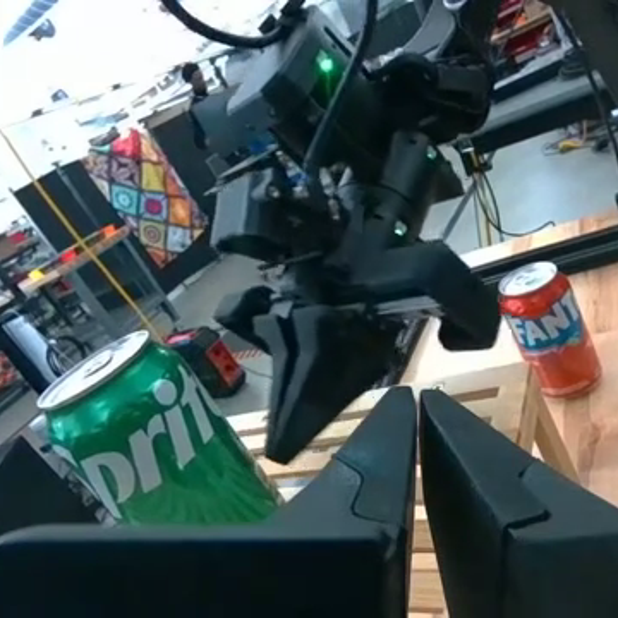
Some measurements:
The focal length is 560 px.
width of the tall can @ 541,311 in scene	6 centimetres
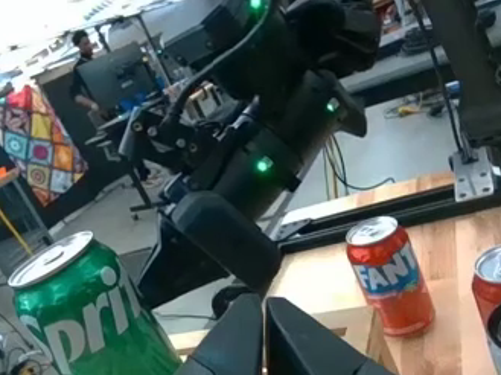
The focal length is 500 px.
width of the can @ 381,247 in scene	6 centimetres
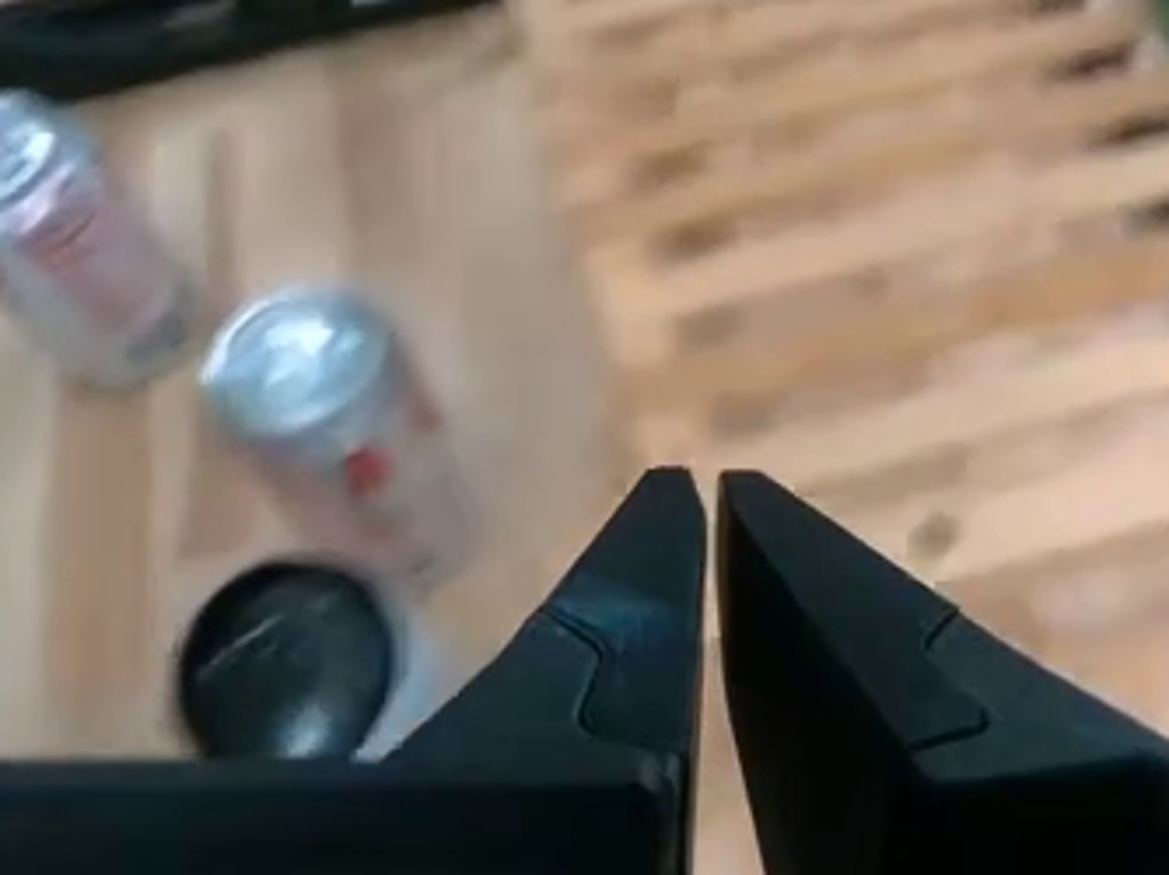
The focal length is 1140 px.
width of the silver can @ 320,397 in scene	6 centimetres
